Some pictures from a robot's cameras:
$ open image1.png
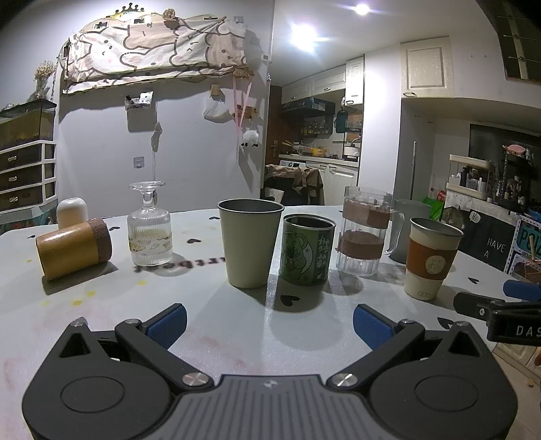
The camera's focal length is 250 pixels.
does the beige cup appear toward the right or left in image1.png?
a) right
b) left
a) right

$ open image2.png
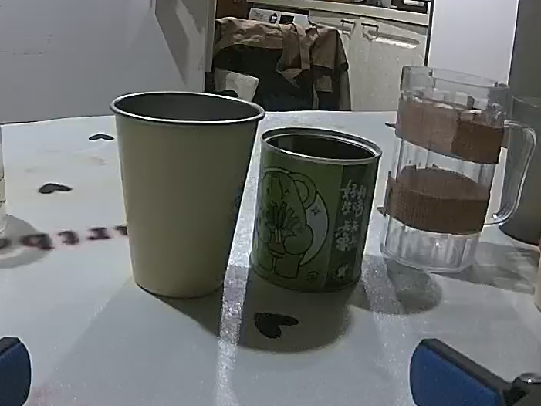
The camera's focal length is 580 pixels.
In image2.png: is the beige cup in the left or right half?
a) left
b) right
a) left

